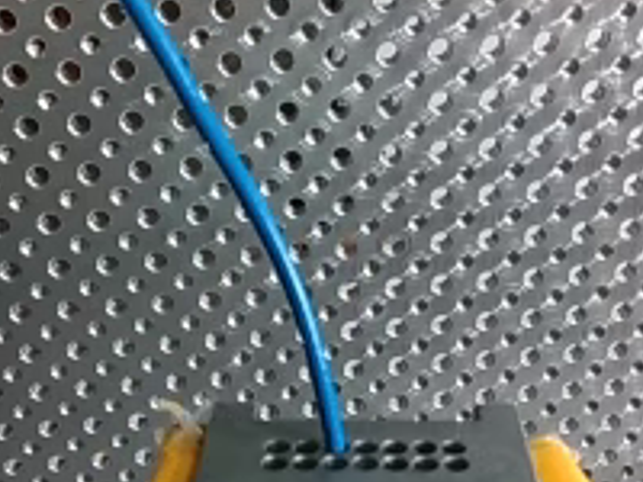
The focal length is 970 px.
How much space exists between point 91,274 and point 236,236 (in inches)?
2.48

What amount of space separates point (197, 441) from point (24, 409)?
0.32 m

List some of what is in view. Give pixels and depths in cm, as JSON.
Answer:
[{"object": "connector", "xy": [368, 477], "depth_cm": 12.3}]

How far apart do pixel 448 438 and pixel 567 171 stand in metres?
0.28

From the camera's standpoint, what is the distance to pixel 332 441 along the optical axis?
128 mm

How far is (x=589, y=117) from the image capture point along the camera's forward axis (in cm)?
38.6

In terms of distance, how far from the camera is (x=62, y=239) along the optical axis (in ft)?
1.32

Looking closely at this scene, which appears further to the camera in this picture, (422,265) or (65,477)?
(65,477)

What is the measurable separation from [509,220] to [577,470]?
0.906 ft

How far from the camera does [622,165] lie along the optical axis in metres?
0.39

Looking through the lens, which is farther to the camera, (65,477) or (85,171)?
(65,477)

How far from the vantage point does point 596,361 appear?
0.43 meters

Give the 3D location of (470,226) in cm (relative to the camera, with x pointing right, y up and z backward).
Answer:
(6.2, 0.6, -40.4)

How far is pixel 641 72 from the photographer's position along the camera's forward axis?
379mm

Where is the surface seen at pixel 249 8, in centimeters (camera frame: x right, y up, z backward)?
(-2.6, 8.5, -36.5)

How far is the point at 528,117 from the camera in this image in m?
0.39

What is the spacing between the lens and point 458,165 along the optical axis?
0.39 m
